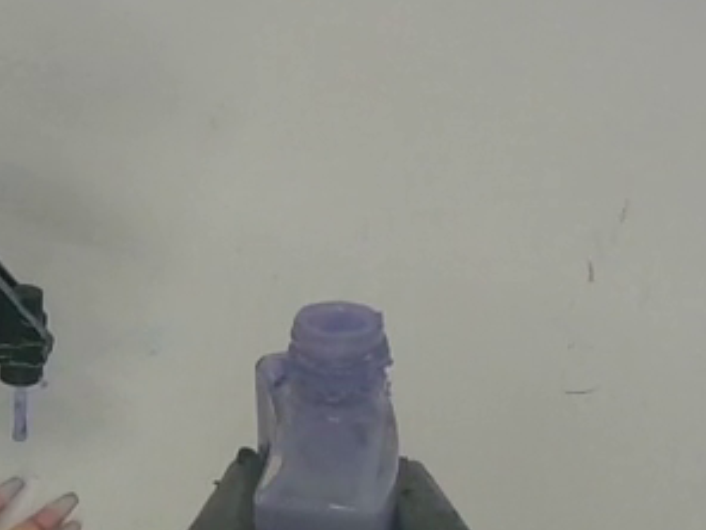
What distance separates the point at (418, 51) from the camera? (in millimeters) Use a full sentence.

The z-distance from the camera to the point at (418, 51) is 555 mm.

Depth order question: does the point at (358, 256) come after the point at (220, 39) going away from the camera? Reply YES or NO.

NO

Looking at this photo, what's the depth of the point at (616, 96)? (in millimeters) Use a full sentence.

The photo places the point at (616, 96) at a depth of 541 mm.

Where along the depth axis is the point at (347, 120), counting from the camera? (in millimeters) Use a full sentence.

Measured from the camera, the point at (347, 120) is 528 mm away.

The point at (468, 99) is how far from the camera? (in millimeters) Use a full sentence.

The distance from the camera to the point at (468, 99) is 538 mm.

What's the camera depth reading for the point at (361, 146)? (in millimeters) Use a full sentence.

The distance between the lens and the point at (361, 146) is 519 mm.

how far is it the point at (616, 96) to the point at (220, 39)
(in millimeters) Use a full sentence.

In the real scene, the point at (616, 96) and the point at (220, 39) are separated by 229 mm, point to point.

